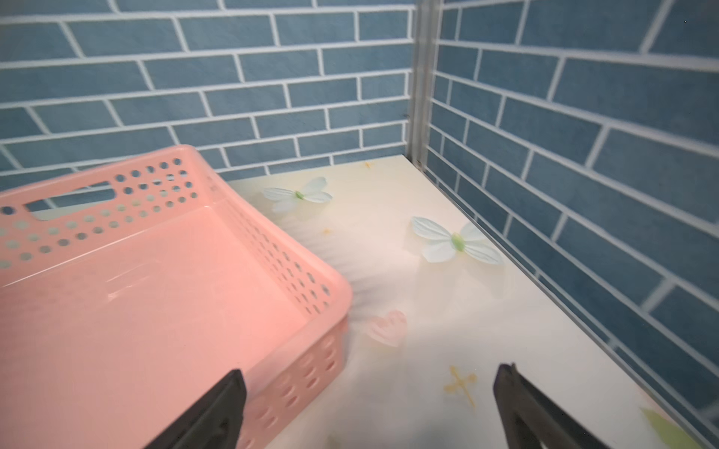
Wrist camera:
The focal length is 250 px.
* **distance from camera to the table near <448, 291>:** 0.248 meters
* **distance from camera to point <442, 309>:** 0.233 meters
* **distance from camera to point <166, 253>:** 0.292 meters
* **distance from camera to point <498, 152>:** 0.340 meters
